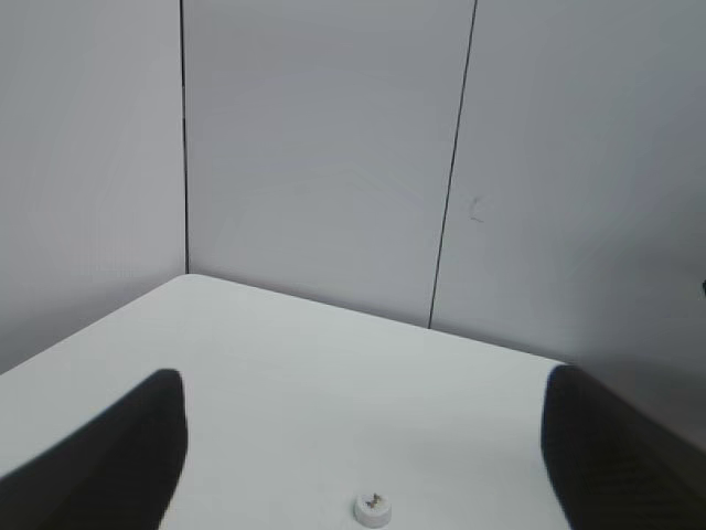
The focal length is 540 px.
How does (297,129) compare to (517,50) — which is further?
(297,129)

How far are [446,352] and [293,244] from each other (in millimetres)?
252

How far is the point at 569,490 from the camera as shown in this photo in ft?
0.351

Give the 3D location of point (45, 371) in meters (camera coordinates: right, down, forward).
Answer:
(-0.314, 0.128, 0.561)

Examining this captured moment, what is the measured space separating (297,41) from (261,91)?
78 millimetres

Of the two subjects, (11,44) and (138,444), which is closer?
(138,444)

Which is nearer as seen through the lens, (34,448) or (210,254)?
(34,448)

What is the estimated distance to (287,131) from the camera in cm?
69.9

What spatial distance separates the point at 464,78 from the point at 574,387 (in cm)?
54.8

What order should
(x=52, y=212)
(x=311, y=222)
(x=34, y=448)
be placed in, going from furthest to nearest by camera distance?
1. (x=311, y=222)
2. (x=52, y=212)
3. (x=34, y=448)

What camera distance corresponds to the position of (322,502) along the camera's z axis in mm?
434

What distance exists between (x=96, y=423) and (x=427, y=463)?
1.431 feet

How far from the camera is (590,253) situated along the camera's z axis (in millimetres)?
616

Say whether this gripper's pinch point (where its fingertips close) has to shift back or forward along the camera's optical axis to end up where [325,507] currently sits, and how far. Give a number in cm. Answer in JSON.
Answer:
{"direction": "forward", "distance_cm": 31.0}

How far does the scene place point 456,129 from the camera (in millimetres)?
624

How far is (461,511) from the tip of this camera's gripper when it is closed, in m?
0.373

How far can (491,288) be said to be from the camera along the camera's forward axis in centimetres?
67.1

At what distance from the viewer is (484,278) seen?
66.9 cm

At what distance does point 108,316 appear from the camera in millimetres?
672

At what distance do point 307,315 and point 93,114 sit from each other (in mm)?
353

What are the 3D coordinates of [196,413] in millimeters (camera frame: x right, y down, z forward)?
(-149, 159, 521)

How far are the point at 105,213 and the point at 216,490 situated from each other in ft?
1.304

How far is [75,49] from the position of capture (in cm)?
59.9

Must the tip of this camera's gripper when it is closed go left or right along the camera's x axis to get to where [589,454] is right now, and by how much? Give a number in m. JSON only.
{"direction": "right", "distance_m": 0.040}

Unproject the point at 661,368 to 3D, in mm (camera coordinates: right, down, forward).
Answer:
(353, 139, 628)

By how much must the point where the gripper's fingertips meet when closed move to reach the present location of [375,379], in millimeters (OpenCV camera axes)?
(22, 109, 474)

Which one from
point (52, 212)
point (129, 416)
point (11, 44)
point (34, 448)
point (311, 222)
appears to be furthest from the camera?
point (311, 222)
